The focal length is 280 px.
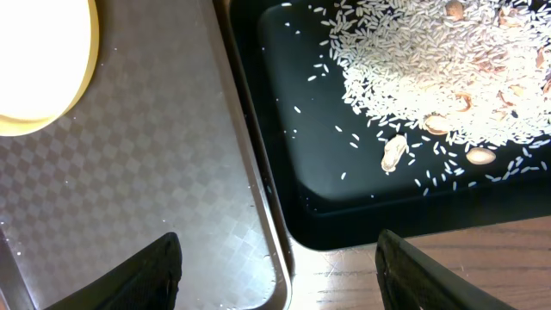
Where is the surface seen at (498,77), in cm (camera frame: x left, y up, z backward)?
(-15.3, 5.2, -18.7)

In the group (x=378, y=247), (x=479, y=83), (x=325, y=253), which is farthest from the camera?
(x=325, y=253)

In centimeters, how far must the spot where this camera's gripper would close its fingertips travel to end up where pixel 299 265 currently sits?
16.1

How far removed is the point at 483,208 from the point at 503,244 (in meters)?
0.051

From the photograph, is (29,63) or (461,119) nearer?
(461,119)

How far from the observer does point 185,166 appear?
240 millimetres

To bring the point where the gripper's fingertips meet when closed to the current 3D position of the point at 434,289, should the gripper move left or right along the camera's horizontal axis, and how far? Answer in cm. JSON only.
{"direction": "right", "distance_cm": 3.6}

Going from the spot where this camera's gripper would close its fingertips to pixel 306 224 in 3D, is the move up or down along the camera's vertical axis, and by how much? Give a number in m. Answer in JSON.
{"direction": "down", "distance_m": 0.021}

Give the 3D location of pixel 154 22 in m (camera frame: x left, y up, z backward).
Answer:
(0.095, 0.105, -0.222)

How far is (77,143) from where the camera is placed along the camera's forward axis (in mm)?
254

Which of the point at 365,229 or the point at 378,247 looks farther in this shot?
the point at 365,229

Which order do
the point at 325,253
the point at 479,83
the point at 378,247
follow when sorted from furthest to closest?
the point at 325,253 > the point at 479,83 > the point at 378,247

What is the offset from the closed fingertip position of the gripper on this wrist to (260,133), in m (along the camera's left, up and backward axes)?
(0.009, 0.050, -0.116)

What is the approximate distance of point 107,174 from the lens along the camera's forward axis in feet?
0.836

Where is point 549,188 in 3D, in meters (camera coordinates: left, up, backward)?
(-0.190, -0.024, -0.190)

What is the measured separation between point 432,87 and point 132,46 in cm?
23.5

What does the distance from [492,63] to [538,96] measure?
38mm

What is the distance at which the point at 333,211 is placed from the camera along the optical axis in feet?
0.741

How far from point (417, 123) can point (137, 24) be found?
0.232 meters

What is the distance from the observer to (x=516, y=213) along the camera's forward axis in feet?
0.582

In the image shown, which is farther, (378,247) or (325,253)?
(325,253)

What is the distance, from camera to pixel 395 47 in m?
0.196

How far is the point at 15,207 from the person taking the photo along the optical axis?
28.0 centimetres

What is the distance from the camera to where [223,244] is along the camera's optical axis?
0.814ft

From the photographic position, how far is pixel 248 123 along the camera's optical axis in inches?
8.83

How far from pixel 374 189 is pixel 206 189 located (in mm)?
138

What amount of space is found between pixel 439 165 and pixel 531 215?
5.9 cm
